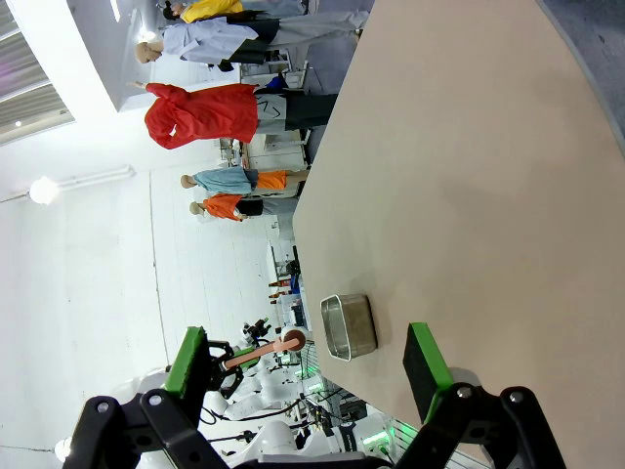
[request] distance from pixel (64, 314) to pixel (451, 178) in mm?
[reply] roughly 5604 mm
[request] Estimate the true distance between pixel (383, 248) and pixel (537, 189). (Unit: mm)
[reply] approx 319 mm
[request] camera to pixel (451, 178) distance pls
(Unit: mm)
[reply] Somewhere near 339 mm.
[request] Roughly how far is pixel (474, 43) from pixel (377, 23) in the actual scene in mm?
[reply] Around 210 mm, point to point.
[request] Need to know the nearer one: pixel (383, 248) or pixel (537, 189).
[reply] Pixel (537, 189) is nearer.
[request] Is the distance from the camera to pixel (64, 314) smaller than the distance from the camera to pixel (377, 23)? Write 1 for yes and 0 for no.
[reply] 0
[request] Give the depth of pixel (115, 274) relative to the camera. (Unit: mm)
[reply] It's 4728 mm away.
